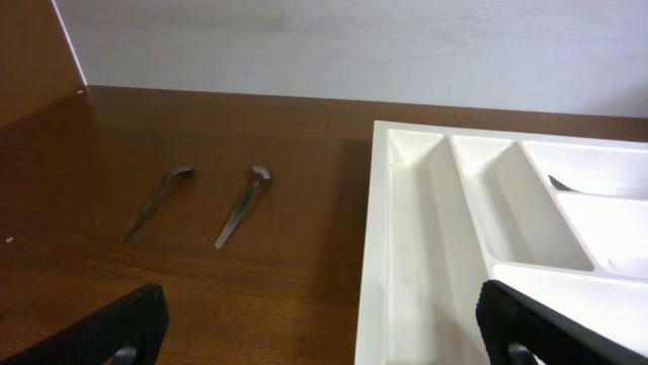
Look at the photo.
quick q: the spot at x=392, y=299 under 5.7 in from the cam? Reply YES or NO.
NO
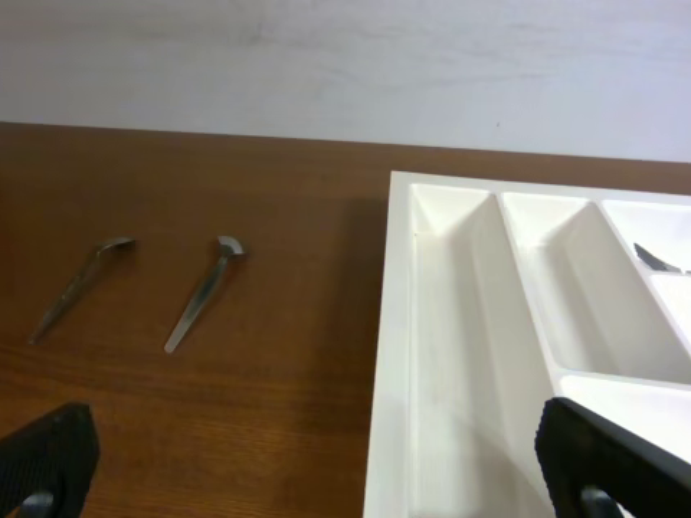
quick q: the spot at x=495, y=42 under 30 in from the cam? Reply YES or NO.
YES
